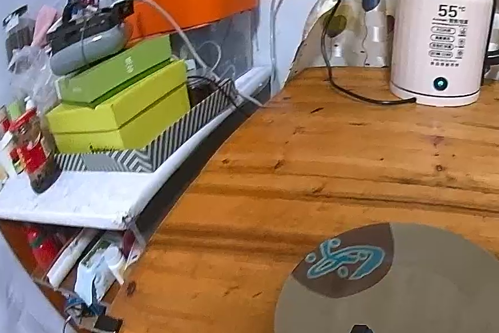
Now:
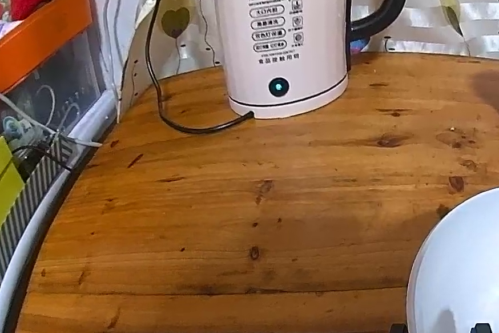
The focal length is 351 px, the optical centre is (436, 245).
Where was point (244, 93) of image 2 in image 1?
[412, 83]
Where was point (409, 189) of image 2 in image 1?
out of view
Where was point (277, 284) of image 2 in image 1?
[457, 184]
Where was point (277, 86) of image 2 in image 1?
[439, 82]
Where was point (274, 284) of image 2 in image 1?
[456, 183]
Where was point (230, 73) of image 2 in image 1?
[403, 67]
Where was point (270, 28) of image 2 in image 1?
[444, 42]
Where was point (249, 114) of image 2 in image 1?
[412, 99]
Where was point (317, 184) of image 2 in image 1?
[474, 143]
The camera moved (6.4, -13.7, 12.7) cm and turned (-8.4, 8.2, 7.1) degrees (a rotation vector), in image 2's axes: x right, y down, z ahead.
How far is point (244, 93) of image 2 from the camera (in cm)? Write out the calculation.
Match in image 1: (412, 83)
Lens distortion: too large to triangulate
Depth by eye ≈ 29.6 cm
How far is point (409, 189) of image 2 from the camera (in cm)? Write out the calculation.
Match in image 1: out of view, so can't triangulate
Depth by eye ≈ 27.8 cm
